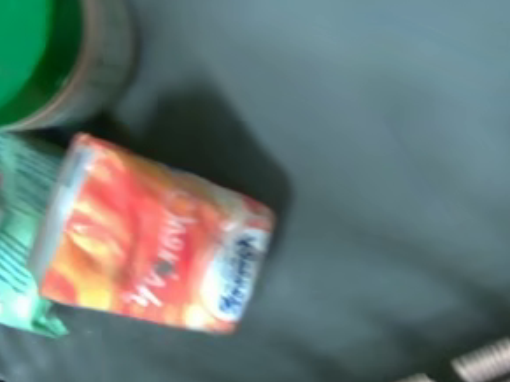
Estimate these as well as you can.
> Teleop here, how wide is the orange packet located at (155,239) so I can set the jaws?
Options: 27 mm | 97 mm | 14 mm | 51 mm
51 mm
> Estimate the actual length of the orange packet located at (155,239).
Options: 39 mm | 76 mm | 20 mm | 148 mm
76 mm
